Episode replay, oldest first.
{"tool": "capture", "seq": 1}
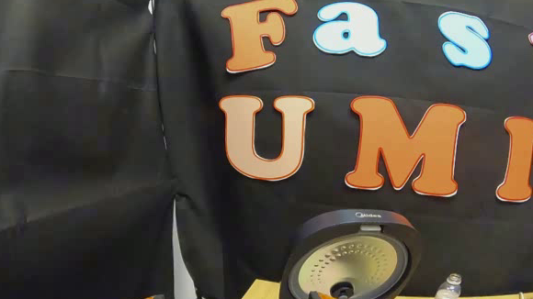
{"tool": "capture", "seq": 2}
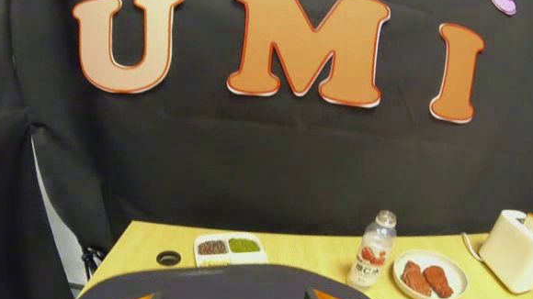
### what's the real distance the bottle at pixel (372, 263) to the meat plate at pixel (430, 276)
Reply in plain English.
Around 20.7cm.

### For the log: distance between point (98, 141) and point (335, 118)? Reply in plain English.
Just about 58.1cm.

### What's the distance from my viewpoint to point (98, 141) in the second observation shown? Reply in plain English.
That's 65.9cm.

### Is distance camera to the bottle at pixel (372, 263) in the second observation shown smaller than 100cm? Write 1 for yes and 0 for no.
1

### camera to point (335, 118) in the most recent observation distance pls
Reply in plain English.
The camera is 62.9cm from point (335, 118) in the most recent observation.

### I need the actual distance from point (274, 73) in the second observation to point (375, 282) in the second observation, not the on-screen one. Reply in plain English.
It comes to 53.4cm.

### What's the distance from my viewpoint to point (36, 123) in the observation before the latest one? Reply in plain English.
Looks like 49.8cm.

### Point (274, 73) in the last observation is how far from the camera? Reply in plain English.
58.9cm, roughly.

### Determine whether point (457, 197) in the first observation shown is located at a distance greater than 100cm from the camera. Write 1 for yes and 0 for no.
0

